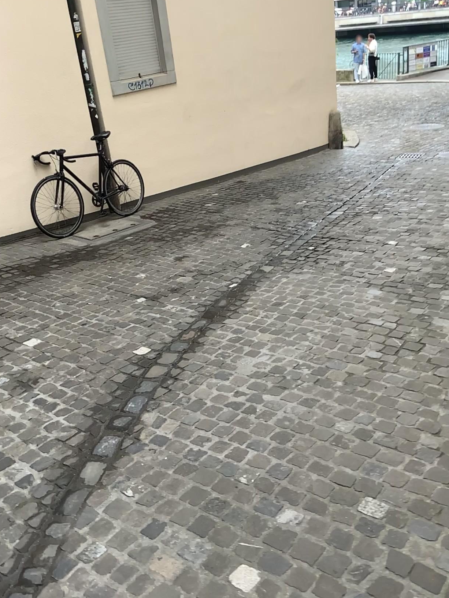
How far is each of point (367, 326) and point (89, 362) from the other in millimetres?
1732

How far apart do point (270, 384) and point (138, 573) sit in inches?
52.0

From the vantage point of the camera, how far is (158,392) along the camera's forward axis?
3.17m

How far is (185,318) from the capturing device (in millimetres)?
4108

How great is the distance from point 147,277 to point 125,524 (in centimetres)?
291

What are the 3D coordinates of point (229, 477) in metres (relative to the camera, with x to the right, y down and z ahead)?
(0.02, 0.74, 2.44)

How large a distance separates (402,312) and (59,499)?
7.92ft

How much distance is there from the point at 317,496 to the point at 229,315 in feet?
6.37

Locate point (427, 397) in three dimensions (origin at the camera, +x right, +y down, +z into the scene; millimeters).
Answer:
(988, 482, 2851)

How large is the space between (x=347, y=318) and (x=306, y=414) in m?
1.16

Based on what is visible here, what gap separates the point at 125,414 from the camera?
300 cm

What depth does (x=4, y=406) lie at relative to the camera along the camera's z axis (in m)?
3.15

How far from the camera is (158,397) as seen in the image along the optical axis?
3119mm

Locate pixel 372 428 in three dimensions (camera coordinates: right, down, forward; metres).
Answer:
(0.67, 0.58, 2.65)

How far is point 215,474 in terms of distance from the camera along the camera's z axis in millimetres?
2472

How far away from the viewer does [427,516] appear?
211 cm

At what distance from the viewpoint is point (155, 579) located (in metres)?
2.00

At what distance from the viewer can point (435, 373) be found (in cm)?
307
